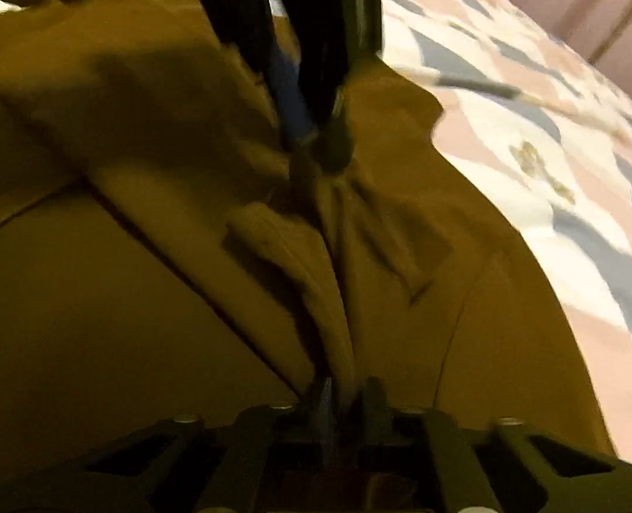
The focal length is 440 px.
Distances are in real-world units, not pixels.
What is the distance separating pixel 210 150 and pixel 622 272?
31.6 cm

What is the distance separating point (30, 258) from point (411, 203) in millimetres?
155

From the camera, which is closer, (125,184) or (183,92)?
(125,184)

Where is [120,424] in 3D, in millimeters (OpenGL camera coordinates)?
(-57, -47, -111)

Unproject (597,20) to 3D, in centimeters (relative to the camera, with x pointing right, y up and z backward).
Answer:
(91.1, 82.8, -110.3)

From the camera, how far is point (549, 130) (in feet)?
1.362

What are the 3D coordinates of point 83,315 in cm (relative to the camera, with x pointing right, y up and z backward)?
(-7.6, -1.7, -12.8)

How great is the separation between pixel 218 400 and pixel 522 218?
0.784ft

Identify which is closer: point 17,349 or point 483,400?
point 17,349

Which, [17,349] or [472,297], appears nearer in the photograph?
[17,349]

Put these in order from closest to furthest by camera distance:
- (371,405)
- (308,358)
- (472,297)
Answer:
1. (371,405)
2. (308,358)
3. (472,297)

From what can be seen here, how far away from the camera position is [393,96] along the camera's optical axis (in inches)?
11.01

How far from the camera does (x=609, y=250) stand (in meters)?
0.308

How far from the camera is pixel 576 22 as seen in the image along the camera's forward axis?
3.784 ft

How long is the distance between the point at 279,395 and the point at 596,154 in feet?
1.662

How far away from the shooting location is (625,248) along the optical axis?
1.066 ft

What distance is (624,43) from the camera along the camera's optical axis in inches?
42.34

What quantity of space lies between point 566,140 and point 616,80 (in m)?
1.132

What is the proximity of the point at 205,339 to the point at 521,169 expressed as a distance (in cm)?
29.4

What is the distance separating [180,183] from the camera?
170 mm

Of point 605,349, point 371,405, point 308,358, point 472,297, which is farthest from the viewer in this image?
point 605,349

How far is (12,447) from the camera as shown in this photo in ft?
0.313

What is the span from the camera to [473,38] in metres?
0.530
